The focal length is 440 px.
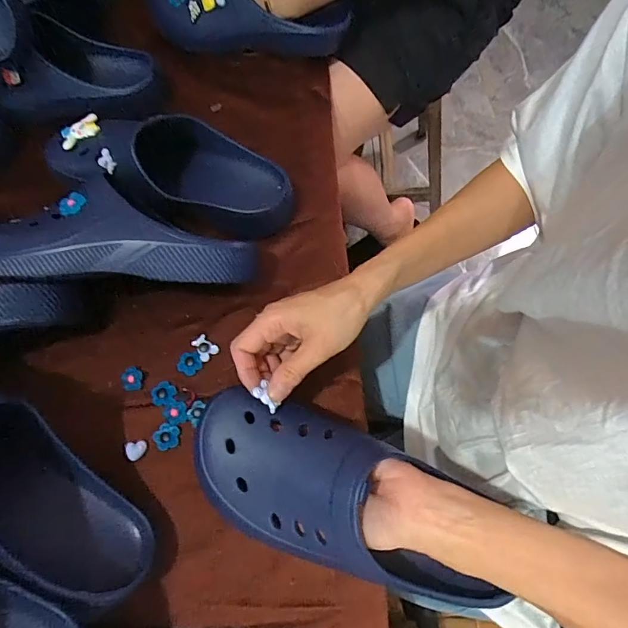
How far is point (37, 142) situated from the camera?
59.2 centimetres

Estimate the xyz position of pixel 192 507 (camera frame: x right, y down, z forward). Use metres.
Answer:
(-0.113, 0.181, 0.412)

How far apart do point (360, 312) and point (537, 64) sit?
166.5cm

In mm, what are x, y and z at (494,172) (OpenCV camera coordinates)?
(167, -131, 407)

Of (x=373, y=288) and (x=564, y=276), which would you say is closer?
(x=564, y=276)

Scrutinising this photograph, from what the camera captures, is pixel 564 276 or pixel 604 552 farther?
pixel 604 552

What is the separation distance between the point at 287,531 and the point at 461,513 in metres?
0.131

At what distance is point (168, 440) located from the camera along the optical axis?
0.431 meters

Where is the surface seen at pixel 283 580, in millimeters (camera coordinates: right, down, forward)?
(-26, 231, 382)

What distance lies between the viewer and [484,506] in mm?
319

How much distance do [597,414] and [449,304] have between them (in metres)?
0.331

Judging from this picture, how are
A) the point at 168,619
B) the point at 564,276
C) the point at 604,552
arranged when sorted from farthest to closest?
1. the point at 168,619
2. the point at 604,552
3. the point at 564,276

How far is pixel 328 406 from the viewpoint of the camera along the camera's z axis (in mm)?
435

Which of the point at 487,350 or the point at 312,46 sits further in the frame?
the point at 312,46

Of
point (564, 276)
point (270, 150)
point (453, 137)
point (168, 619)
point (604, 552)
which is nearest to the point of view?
point (564, 276)

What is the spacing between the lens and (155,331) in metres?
0.486

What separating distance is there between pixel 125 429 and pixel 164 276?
0.531ft

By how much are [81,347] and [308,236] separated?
281 millimetres

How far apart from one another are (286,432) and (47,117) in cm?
54.4

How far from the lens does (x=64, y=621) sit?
0.309 m

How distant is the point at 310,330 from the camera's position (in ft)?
1.146

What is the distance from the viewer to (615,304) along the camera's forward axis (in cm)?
23.4

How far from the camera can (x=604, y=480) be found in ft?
0.775
